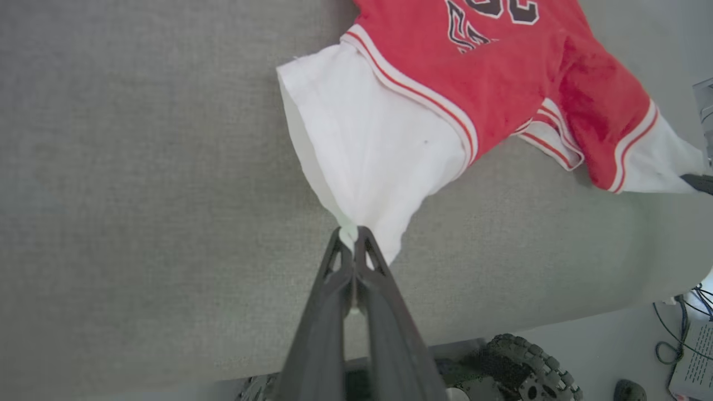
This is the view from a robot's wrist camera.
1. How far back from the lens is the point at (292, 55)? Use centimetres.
About 20.3 cm.
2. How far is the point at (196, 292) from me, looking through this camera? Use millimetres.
About 182 mm.
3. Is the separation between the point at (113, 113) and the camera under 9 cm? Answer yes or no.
No.
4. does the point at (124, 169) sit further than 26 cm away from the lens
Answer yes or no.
No.
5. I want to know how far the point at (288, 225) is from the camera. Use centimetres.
About 19.5 cm.
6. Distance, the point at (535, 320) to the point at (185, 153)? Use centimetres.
About 31.9 cm.
